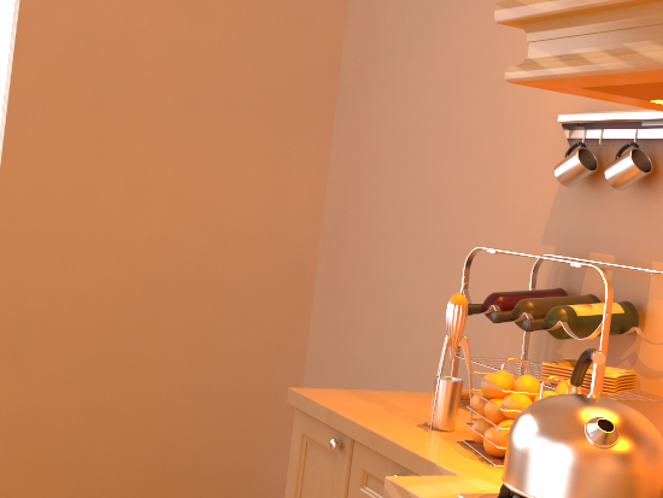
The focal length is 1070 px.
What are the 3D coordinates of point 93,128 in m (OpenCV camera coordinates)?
(-0.78, -0.39, 3.45)

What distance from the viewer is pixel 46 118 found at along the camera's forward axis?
11.1 feet

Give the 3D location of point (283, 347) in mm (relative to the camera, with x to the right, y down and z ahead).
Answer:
(-170, 351, 3826)

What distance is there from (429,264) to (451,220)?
0.16 m

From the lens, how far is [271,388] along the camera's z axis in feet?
12.5

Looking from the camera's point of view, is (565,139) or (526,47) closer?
(565,139)

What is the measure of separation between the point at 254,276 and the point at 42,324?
2.45 feet

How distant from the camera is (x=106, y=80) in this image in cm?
346

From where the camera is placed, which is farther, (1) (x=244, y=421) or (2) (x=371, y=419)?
(1) (x=244, y=421)

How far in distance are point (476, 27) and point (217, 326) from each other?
1.38 meters

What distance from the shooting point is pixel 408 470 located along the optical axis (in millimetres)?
2054

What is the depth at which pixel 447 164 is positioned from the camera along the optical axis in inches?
123

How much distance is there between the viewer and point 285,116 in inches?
147

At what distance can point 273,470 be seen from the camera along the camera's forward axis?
3852 mm

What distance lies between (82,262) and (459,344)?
1.65 metres

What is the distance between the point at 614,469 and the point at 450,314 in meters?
0.72

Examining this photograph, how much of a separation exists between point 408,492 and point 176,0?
2.27 meters

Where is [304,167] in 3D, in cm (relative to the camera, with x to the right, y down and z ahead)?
(-10, -29, 380)

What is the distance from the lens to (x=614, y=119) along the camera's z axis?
2405 millimetres

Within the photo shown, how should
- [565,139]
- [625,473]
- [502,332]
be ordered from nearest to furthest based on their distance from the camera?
[625,473], [565,139], [502,332]

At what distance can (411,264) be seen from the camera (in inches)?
129

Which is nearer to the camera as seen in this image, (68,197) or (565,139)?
(565,139)

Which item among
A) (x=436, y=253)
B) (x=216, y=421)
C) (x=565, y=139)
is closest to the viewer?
(x=565, y=139)
